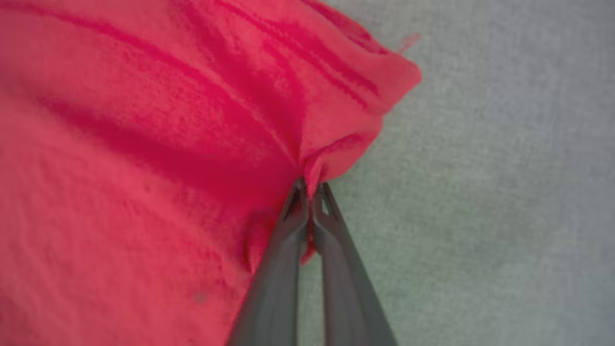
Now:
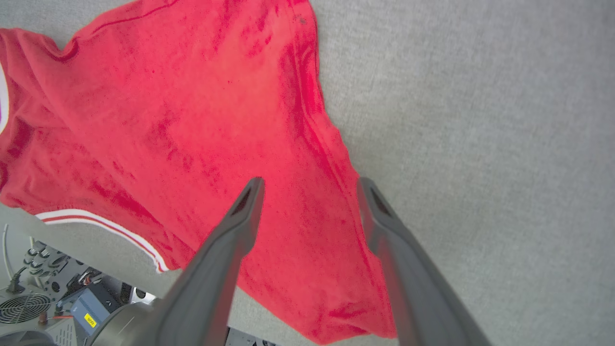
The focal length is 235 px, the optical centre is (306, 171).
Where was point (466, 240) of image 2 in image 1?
out of view
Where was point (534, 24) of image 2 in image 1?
[524, 335]
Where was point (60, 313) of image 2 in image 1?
out of view
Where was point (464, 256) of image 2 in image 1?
out of view
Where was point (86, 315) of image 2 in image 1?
out of view
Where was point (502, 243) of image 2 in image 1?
out of view
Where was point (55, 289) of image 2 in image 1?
out of view
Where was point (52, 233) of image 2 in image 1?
out of view
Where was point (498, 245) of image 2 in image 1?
out of view
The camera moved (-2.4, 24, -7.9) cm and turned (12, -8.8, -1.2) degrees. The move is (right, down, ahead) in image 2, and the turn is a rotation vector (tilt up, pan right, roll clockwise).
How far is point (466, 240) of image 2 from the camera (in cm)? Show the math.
Match in image 1: out of view, so can't triangulate
Depth ≈ 18.0 cm
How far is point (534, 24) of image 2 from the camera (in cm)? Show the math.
Match in image 1: (524, 335)
Lens distortion: too large to triangulate
Depth ≈ 16.7 cm
